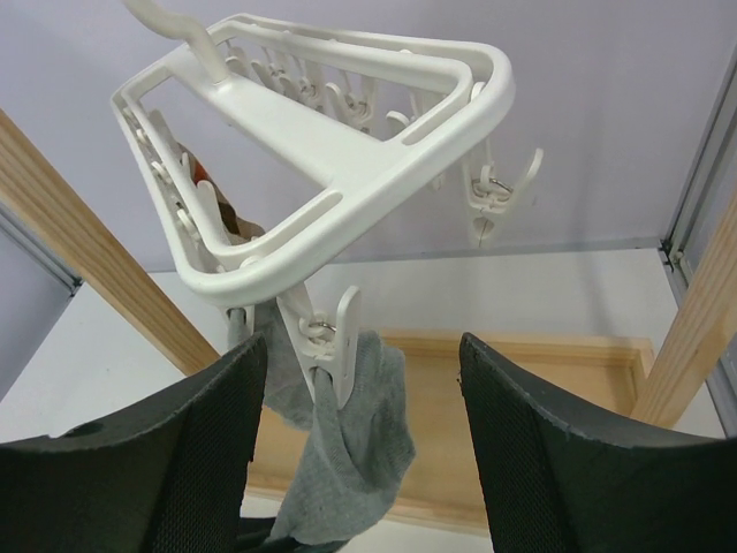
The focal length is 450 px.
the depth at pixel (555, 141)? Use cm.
About 61.2 cm.
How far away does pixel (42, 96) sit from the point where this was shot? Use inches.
Somewhere near 26.2 in.
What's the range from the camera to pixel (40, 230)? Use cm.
It's about 37.6 cm away.
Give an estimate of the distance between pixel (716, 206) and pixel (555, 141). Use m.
My estimate is 0.231 m.
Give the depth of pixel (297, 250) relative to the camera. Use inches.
It's 5.1 in away.
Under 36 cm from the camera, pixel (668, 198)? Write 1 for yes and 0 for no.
0
